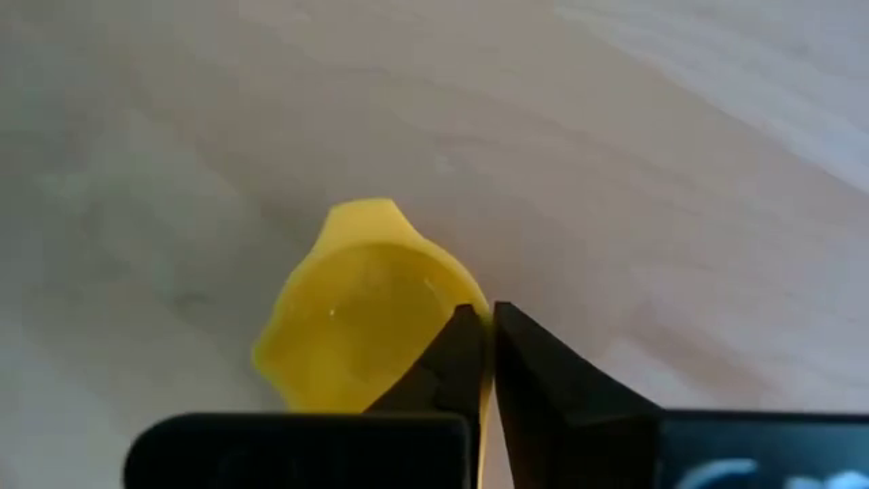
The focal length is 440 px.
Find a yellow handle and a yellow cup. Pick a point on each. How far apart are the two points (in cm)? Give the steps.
Yellow handle: at (363, 222), depth ≈ 12.7 cm
Yellow cup: at (378, 285), depth ≈ 12.6 cm
Gap in the image plane ≈ 1.9 cm
Depth gap = 12.7 - 12.6 = 0.1 cm
Straight-line distance = sqrt(gap in the image plane^2 + depth gap^2) = sqrt(1.9^2 + 0.1^2) = 1.9 cm
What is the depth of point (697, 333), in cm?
11.1
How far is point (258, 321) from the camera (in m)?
0.14
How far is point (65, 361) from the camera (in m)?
0.16
